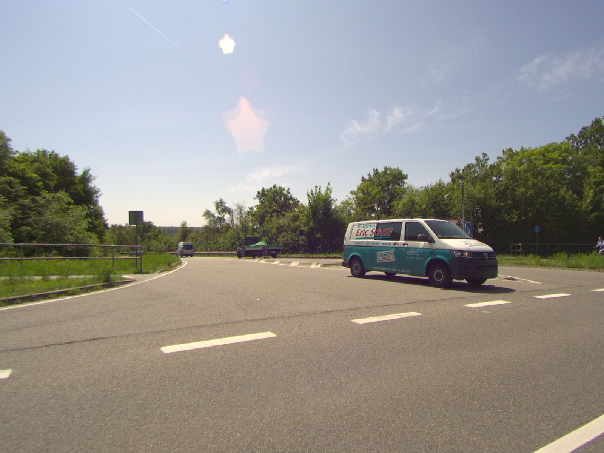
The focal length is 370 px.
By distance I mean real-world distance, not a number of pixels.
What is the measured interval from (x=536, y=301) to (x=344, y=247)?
22.3 feet

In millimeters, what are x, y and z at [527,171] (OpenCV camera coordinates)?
(21383, -5003, 35678)

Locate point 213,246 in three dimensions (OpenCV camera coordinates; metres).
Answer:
(-15.15, 3.34, 63.57)

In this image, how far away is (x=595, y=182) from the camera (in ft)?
117

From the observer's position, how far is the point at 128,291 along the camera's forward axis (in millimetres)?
8740

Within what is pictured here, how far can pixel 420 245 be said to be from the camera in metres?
10.7

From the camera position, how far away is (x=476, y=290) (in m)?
9.17

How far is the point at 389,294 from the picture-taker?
27.2ft

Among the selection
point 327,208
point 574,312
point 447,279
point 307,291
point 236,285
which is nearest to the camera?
point 574,312

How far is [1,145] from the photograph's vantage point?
94.9 feet

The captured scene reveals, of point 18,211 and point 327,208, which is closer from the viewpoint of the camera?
point 18,211

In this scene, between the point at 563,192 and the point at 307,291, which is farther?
the point at 563,192

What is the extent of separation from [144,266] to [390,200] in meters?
31.1

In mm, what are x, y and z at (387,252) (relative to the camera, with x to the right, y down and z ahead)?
(2685, 799, 11726)

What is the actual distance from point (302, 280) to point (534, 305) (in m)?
5.71

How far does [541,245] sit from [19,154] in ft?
156

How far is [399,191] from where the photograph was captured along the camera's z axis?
46470 mm

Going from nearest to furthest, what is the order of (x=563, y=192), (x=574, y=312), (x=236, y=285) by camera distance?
(x=574, y=312) → (x=236, y=285) → (x=563, y=192)

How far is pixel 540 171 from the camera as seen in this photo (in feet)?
117

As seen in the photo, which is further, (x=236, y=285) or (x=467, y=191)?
(x=467, y=191)

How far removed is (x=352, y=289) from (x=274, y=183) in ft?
159

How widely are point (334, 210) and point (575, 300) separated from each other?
103ft

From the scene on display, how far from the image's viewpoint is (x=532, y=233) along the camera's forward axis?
3498 cm
